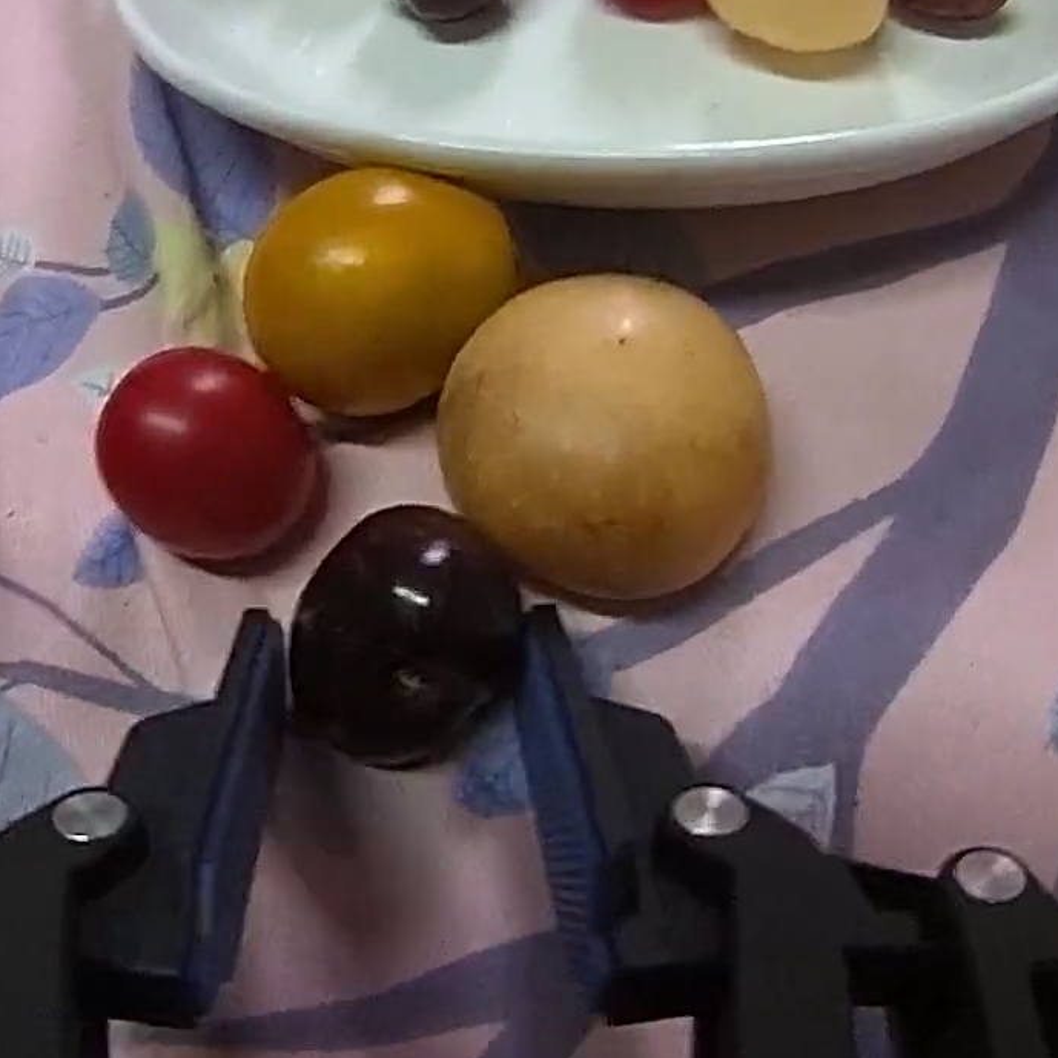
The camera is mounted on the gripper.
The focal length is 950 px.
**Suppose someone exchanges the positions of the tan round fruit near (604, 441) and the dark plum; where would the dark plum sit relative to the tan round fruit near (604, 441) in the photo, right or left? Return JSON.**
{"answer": "right"}

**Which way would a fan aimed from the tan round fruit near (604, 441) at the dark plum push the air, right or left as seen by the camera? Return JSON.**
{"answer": "left"}

